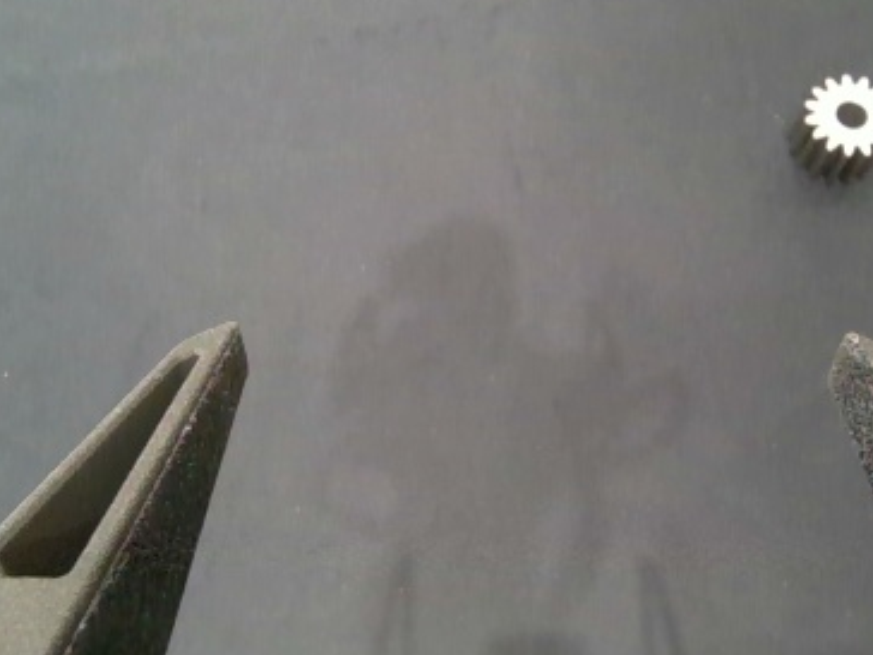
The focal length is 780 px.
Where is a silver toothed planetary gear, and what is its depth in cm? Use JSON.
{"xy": [845, 128], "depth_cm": 35.7}
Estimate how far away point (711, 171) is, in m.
0.38
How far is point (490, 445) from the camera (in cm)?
35.4
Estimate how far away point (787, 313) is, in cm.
36.3
